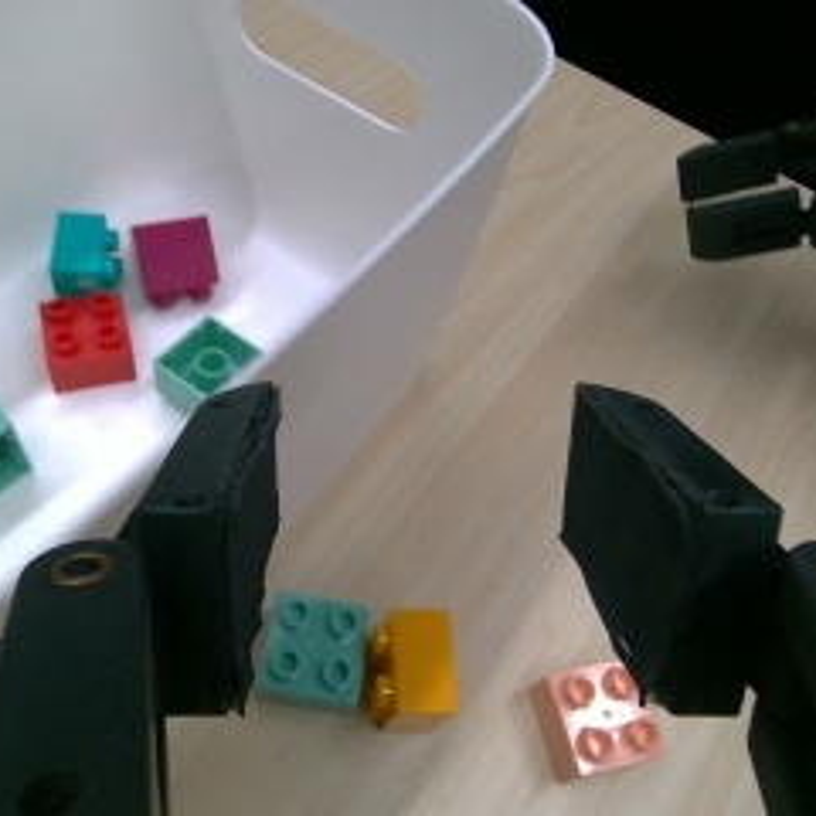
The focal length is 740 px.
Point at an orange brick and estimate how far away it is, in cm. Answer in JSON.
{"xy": [413, 668], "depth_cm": 22.2}
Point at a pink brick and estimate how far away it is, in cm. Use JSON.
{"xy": [600, 719], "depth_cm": 23.4}
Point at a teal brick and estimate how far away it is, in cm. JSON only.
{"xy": [314, 651], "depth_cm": 23.3}
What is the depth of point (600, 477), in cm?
9.4
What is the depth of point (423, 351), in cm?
28.7
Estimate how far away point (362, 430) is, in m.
0.269
